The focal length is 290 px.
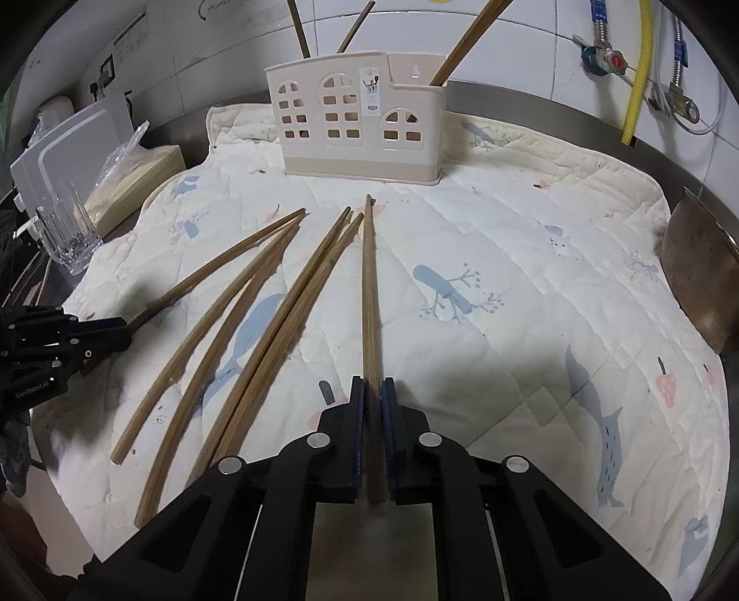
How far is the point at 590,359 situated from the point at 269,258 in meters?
0.223

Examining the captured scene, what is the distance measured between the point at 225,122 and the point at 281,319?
42.1cm

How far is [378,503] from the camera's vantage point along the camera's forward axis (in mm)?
94

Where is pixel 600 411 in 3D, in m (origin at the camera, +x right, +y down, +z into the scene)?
(0.121, 0.051, 0.105)

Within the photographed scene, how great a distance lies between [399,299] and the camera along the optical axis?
0.166 meters

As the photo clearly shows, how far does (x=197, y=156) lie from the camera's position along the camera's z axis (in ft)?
1.433

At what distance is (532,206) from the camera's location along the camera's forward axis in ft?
0.796

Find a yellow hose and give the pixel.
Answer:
[639, 69]

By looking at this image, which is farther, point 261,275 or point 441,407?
point 261,275

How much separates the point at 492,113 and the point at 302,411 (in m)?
0.381

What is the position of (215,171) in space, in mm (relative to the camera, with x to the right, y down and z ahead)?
(-227, -212, 338)

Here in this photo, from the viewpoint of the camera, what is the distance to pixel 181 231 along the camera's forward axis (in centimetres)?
24.7

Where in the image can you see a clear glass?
(69, 236)

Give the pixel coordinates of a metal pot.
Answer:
[702,277]

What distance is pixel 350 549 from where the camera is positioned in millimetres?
81

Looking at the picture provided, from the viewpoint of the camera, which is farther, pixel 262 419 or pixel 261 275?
pixel 261 275

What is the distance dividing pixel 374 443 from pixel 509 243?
17.7 centimetres

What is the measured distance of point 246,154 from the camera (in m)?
0.363

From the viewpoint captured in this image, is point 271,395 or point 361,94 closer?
point 271,395

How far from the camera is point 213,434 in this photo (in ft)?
0.366
